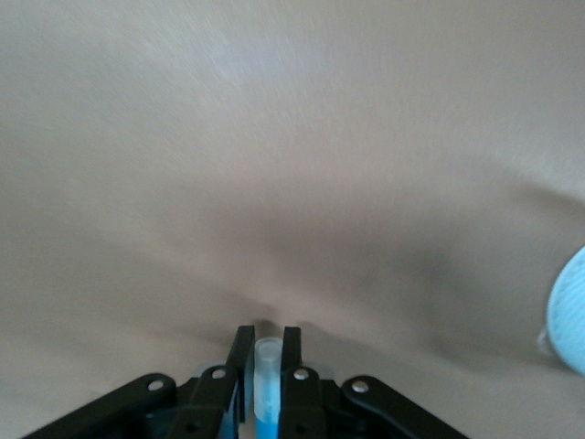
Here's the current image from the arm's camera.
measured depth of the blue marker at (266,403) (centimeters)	15.4
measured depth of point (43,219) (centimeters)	16.1
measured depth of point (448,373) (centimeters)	17.1
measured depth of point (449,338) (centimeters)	16.7
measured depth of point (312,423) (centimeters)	8.8
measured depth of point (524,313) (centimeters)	16.3
